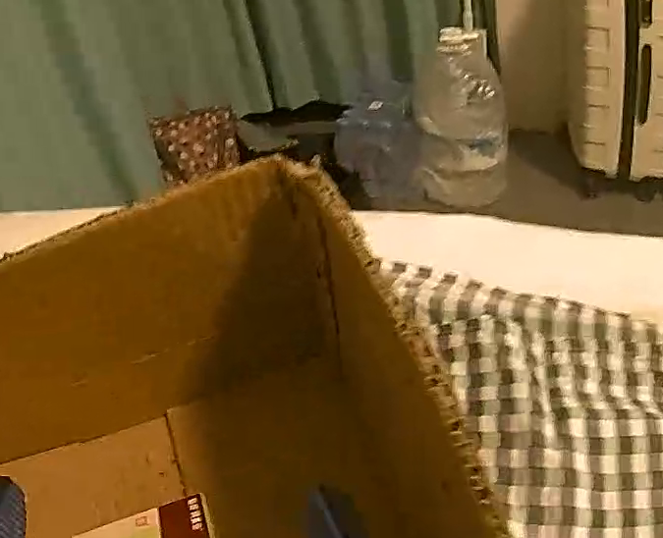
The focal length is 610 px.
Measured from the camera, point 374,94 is 173.0 cm away.
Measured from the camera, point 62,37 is 119.3 cm away.
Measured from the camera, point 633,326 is 36.4 cm away.
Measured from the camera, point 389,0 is 190.3 cm away.
